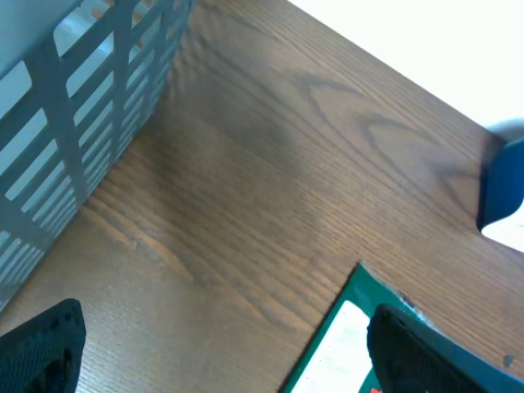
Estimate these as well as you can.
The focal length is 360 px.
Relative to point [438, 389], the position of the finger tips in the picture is higher.
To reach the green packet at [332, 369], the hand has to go right.
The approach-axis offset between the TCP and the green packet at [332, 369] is 14.9 centimeters.
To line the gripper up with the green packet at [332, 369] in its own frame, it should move 9.9 centimeters right and 21.0 centimeters down.
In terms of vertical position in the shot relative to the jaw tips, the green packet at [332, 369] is further down.
